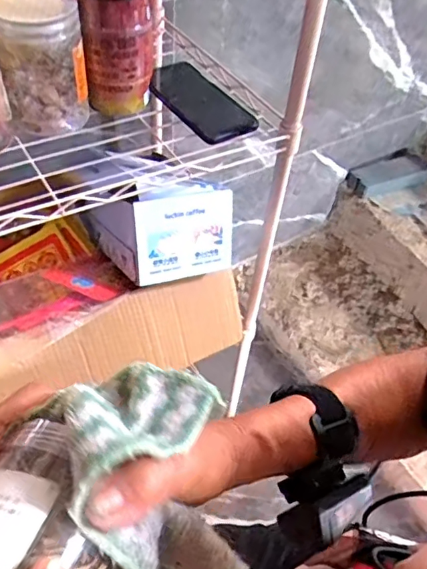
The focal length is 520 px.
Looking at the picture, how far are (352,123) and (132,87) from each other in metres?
0.915

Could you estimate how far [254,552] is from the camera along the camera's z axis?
0.480 meters

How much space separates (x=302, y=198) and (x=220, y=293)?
823 millimetres

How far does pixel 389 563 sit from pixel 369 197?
3.860ft

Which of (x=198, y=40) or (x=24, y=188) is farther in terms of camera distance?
(x=198, y=40)

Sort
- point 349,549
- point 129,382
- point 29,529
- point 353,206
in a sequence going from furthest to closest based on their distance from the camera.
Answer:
1. point 353,206
2. point 349,549
3. point 129,382
4. point 29,529

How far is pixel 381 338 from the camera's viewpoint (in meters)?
1.341

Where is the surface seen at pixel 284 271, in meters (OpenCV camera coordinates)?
(0.203, -0.035, 1.501)

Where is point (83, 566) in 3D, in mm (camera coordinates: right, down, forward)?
(-53, 115, 206)

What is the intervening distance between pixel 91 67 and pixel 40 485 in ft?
1.624

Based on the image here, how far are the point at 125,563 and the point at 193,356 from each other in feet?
1.603

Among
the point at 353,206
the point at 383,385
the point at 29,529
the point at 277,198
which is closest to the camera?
the point at 29,529

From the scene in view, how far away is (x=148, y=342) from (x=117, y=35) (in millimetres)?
348

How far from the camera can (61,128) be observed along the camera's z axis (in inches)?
22.98

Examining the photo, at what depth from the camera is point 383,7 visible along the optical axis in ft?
3.928

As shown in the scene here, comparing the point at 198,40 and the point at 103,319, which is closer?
the point at 103,319

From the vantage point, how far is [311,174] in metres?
1.413

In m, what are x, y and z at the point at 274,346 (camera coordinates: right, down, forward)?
(0.165, 0.166, 1.394)

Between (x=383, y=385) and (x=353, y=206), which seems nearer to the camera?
(x=383, y=385)

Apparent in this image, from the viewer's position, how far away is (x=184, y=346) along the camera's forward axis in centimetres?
69.1

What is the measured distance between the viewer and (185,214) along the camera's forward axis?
0.606 metres

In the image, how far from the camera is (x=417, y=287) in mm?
1339

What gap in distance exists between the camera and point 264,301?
1.371m
